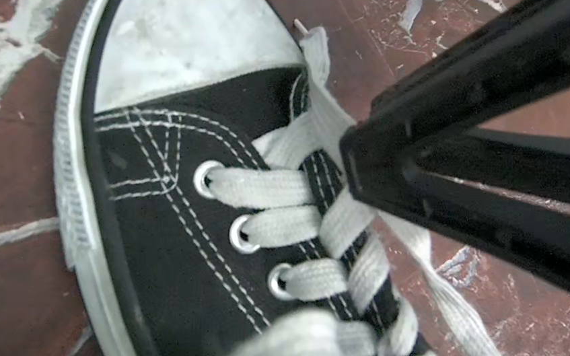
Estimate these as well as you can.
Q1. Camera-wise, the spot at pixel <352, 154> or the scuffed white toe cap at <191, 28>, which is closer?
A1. The spot at pixel <352, 154>.

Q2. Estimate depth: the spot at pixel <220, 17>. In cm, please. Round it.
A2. 13 cm.

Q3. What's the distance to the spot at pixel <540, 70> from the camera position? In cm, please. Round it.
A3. 7 cm.

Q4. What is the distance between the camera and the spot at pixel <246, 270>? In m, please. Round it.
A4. 0.12 m.

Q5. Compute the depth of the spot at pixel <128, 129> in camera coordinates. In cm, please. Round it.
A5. 12 cm.

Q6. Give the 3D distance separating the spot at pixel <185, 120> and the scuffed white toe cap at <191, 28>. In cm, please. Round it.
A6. 3 cm.

